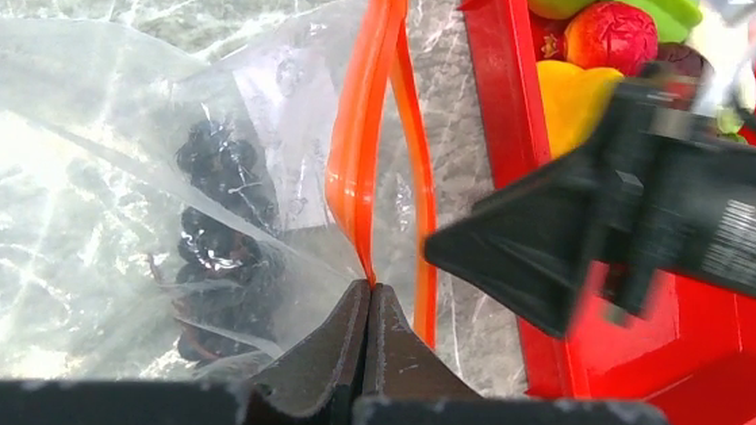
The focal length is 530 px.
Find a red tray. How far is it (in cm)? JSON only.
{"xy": [724, 360], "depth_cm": 50.9}
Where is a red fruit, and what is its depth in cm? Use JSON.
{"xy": [611, 33], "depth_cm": 36.7}
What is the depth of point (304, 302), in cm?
33.8
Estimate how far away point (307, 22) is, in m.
0.341
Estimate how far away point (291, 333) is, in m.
0.338
